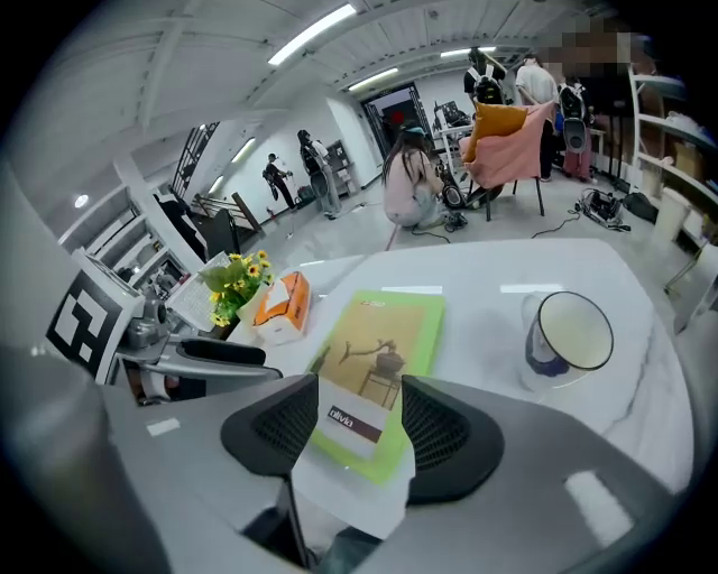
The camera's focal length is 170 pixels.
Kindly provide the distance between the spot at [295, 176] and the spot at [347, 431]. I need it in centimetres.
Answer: Approximately 529.3 centimetres.
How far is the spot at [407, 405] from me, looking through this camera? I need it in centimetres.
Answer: Approximately 8.5 centimetres.
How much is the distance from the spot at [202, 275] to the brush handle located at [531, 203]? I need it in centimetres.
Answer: I can't see the brush handle here.
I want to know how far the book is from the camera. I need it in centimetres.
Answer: Approximately 20.8 centimetres.
